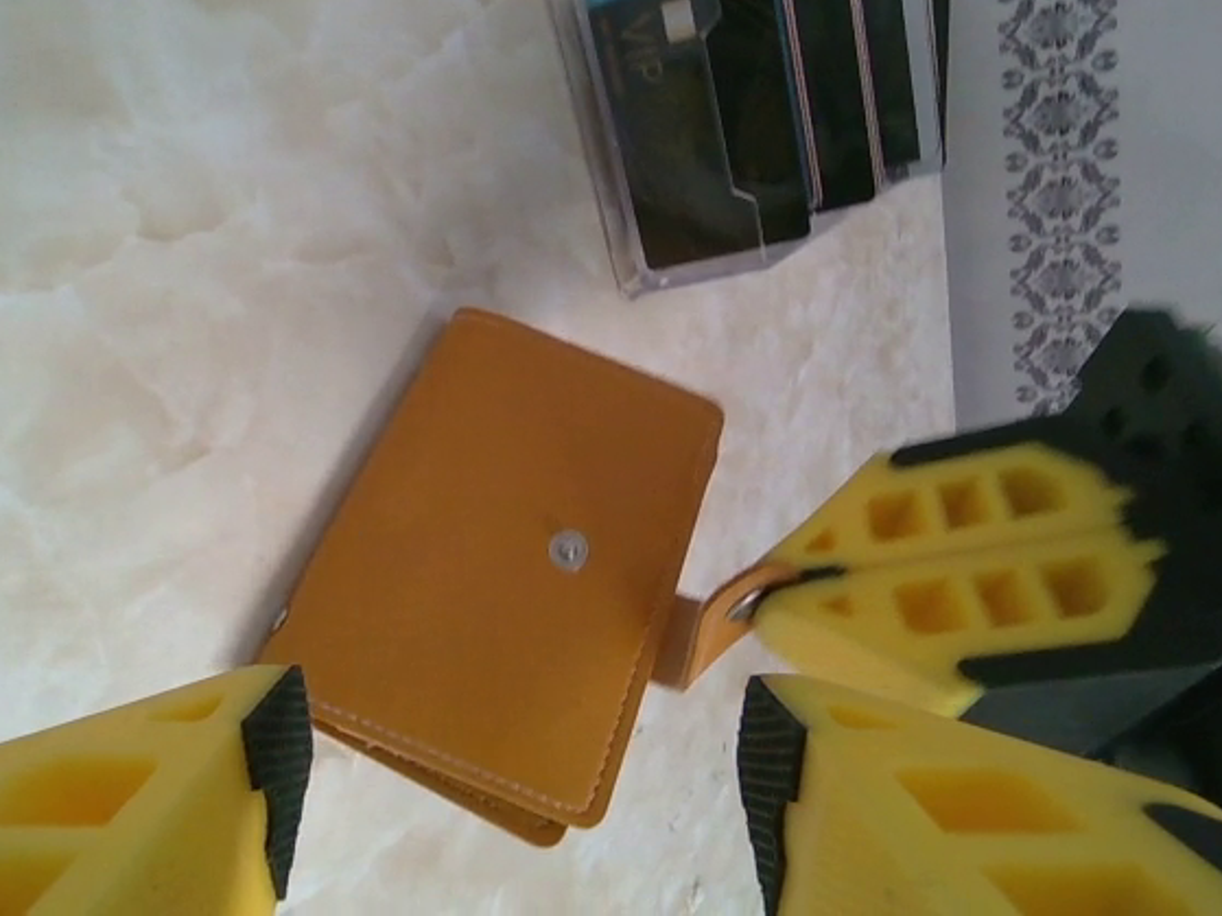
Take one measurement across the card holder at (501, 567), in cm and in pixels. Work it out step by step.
Physical size: about 10.8 cm
Edge pixels: (425, 786), (648, 374)
Size in the image = sqrt((648 - 425)^2 + (786 - 374)^2) = 468 px
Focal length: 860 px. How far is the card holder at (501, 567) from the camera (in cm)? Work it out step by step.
Depth = focal length * physical size / size in the image = 860 * 10.8 / 468 = 19.8 cm
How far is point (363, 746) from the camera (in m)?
0.19
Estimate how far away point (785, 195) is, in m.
0.27
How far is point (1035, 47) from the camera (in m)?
0.60
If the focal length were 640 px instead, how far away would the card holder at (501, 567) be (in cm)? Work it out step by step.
Depth = focal length * physical size / size in the image = 640 * 10.8 / 468 = 14.8 cm
